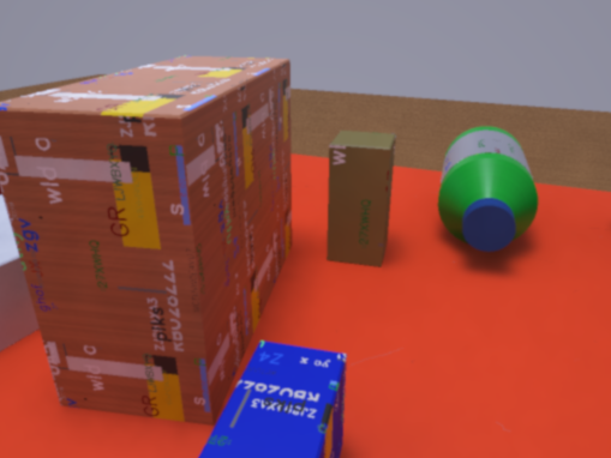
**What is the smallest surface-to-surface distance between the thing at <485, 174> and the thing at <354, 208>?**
approx. 3.4 cm

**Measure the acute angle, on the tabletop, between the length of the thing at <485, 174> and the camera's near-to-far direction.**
approx. 17°

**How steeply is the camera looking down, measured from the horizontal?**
approx. 25°

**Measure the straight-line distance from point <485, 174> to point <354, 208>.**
approx. 8.7 cm

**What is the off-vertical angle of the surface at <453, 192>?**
approx. 18°

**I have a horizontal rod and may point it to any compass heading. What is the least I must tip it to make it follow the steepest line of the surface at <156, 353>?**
approx. 90°

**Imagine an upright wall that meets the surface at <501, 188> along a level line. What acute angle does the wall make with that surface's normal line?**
approx. 39°

